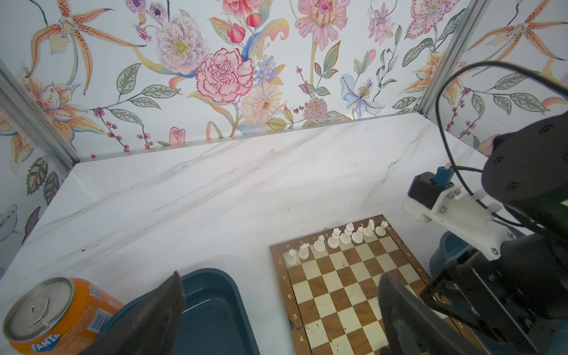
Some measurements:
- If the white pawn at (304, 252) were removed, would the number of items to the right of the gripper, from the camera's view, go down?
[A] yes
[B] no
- A
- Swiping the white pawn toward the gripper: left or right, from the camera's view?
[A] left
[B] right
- A
